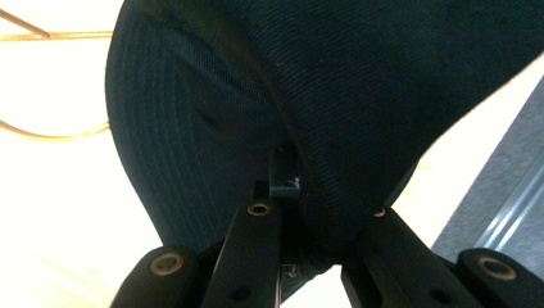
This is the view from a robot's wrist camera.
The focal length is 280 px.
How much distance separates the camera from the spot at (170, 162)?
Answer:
164 millimeters.
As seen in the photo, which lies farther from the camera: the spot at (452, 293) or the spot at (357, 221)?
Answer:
The spot at (357, 221).
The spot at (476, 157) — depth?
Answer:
253 millimeters.
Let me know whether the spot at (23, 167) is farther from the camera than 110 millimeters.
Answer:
Yes.
